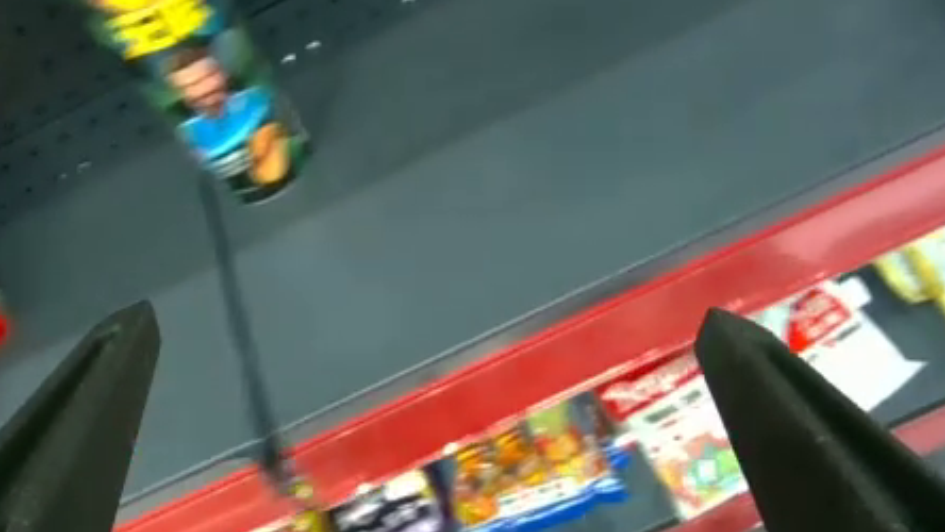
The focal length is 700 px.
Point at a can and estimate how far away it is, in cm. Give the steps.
Location: (171, 26)
Edge pixels: (147, 94), (239, 22)
Span in the image = √((239 − 147)² + (94 − 22)²) = 117 px
Actual span ≈ 6.4 cm
Depth = focal length × actual span ÷ span in the image = 700 × 6.4 ÷ 117 = 38.3 cm
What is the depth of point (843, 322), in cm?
67.2
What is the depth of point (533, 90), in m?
0.421
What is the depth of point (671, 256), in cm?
32.9
